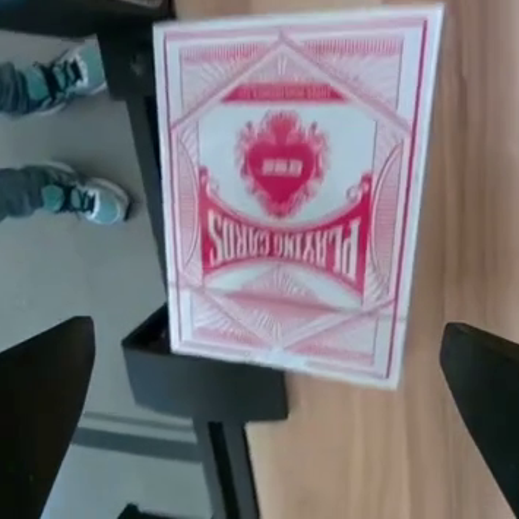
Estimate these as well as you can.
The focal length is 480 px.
What is the two-direction offset between the gripper axis and the red-white card pack at column 291, row 190?

Move 0.2 inches to the right and 1.2 inches up to align with the red-white card pack at column 291, row 190.

How much more must the gripper move forward for its fingers to be level with the red-white card pack at column 291, row 190?

Approx. 0.7 inches.

